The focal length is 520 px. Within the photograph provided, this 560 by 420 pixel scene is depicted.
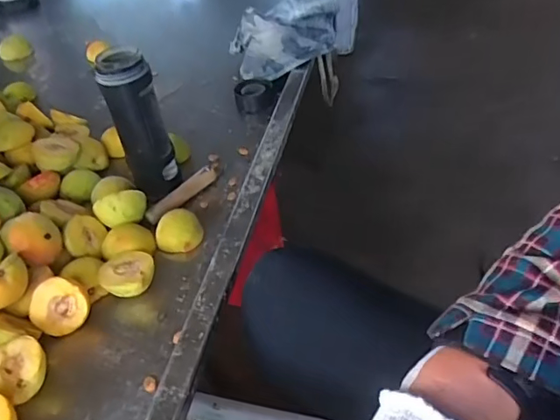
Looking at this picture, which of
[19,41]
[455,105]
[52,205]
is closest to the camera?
[52,205]

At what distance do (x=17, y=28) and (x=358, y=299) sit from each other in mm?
1386

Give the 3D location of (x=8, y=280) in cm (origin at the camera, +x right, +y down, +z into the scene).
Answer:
(-28.0, 7.3, 52.5)

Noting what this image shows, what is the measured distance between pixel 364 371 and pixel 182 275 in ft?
0.809

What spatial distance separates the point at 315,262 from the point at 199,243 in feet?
0.603

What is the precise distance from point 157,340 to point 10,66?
90.5 cm

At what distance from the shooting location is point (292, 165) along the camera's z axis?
142.6 centimetres

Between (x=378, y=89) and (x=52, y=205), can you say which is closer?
(x=52, y=205)

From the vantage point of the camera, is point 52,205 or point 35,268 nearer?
point 35,268

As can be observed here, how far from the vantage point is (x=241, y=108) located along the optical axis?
0.873 metres

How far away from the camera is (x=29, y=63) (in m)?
1.154

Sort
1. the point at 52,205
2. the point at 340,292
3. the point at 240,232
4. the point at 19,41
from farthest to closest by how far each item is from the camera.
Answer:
1. the point at 19,41
2. the point at 52,205
3. the point at 240,232
4. the point at 340,292

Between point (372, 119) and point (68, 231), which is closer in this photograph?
point (68, 231)

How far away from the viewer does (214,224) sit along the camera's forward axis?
0.665 metres

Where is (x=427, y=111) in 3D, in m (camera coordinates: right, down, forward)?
(0.438, -0.293, 1.571)

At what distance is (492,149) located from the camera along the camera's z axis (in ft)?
5.271

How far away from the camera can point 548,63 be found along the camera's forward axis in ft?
5.224

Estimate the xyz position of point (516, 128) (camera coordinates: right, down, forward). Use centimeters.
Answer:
(71.3, -24.7, 160.6)

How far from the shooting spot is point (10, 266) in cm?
53.8

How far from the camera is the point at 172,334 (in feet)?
1.792

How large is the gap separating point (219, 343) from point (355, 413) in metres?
0.491

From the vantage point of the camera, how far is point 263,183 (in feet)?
2.102

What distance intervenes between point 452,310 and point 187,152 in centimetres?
53.6
